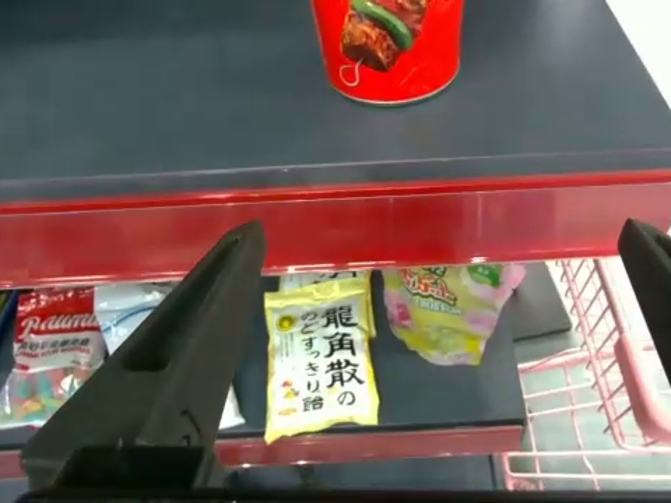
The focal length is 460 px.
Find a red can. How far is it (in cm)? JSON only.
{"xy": [389, 39], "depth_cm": 18.3}
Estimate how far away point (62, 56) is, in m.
0.255
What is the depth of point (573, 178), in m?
0.188
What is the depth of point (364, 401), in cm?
43.5
